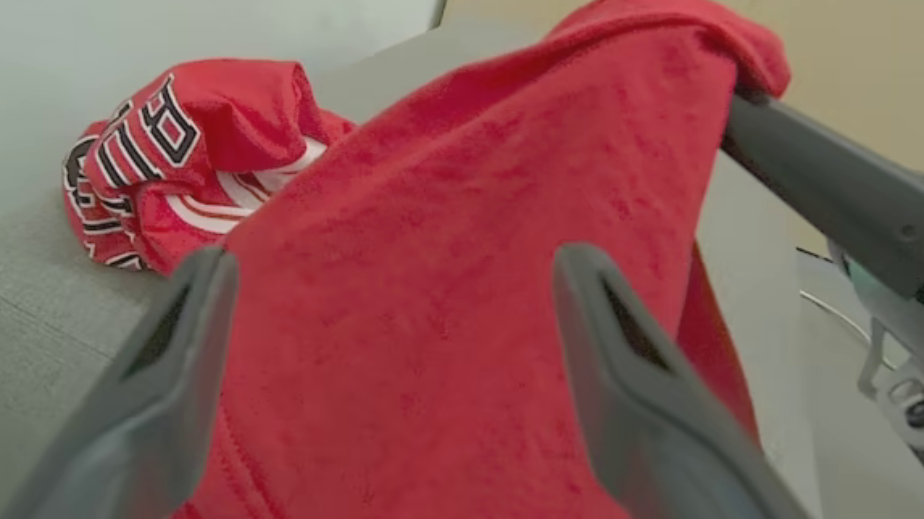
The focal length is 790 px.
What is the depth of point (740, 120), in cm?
18.9
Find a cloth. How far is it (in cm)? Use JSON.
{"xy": [176, 166], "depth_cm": 44.0}
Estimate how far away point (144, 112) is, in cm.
44.6
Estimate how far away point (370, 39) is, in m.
1.512
